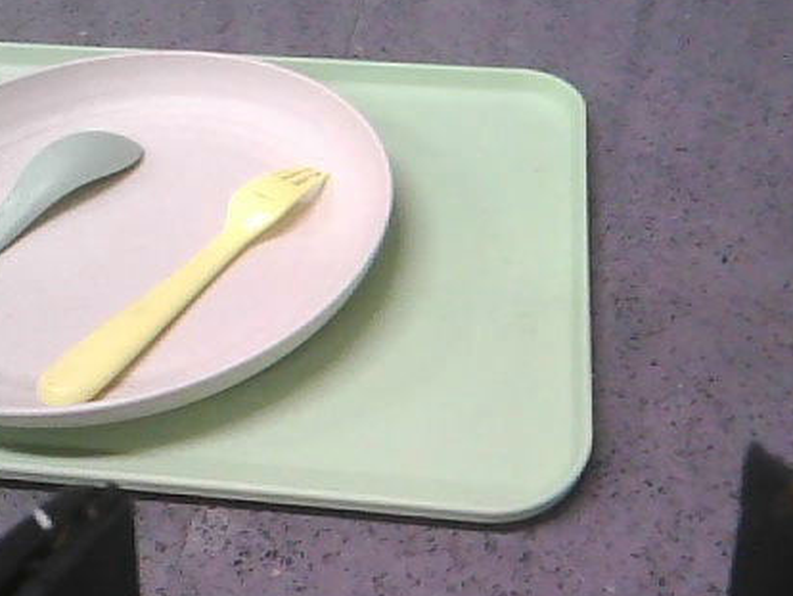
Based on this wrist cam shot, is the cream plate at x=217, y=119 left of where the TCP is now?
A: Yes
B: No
A
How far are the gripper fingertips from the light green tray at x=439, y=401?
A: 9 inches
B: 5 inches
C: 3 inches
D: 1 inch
A
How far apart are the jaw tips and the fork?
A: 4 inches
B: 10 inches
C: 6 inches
B
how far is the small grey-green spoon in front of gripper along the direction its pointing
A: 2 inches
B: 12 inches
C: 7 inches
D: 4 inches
B
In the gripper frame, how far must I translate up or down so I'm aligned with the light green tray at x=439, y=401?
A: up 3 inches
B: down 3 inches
B
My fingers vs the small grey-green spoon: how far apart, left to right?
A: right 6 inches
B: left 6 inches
B
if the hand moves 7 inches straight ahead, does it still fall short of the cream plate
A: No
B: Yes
B
